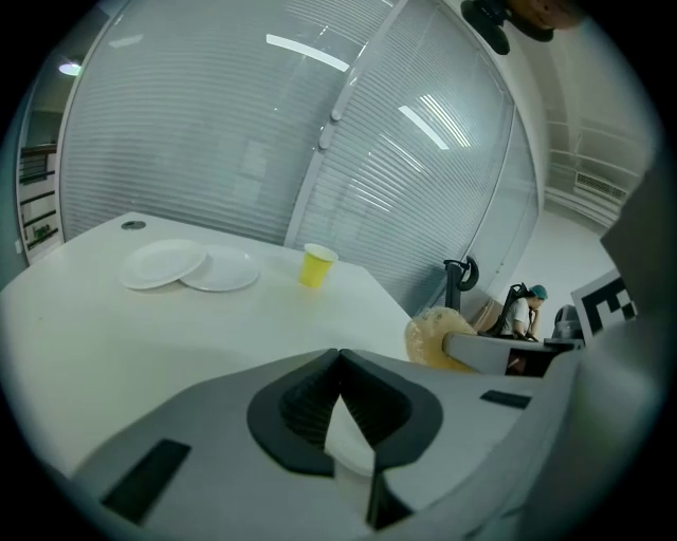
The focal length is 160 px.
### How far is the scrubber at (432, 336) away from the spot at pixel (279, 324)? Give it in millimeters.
About 190 millimeters

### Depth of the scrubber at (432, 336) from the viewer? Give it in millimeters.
About 150 millimeters

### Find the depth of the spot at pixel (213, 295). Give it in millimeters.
About 192 millimeters

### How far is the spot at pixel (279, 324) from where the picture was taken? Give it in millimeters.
About 205 millimeters

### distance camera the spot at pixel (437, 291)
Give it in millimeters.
About 986 millimeters

